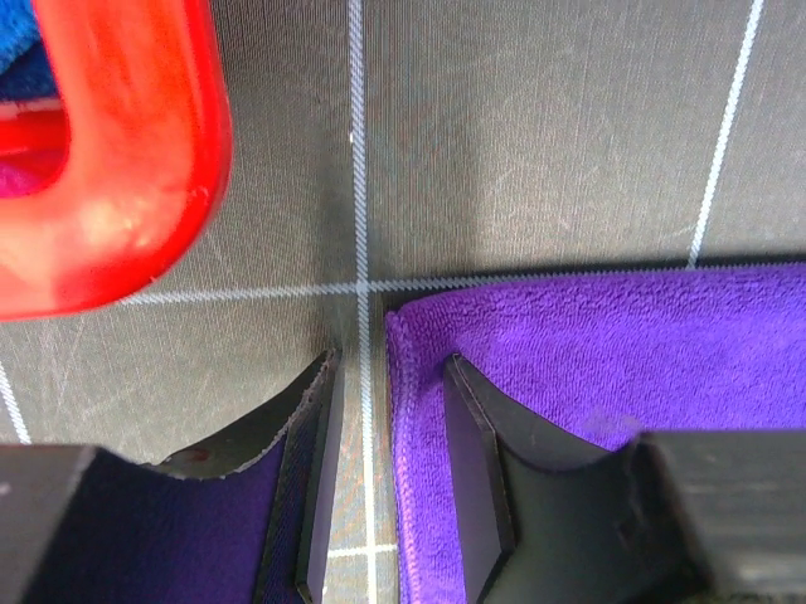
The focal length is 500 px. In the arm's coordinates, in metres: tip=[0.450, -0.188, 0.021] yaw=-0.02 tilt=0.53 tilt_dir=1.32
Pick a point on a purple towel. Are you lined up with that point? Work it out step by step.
Purple towel: pixel (613, 355)
Going straight down, the gripper lands at: (393, 365)
Error right in the image ≈ 0.071 m
Error up in the image ≈ -0.001 m
Image right, in the arm's axes = (cos(yaw), sin(yaw)) = (cos(-0.02), sin(-0.02)) = (1.000, -0.020)
Image up, in the arm's axes = (-sin(yaw), cos(yaw)) = (0.020, 1.000)
Move = error right × image right + error up × image up = 0.071 × (1.000, -0.020) + (-0.001) × (0.020, 1.000) = (0.071, -0.002) m
New position = tip + move = (0.450, -0.188) + (0.071, -0.002) = (0.521, -0.190) m
Distance to move = √(0.071² + (-0.002)²) = 0.071 m
Lined up (within 0.02 m)? 0.071 ≥ 0.02, so no
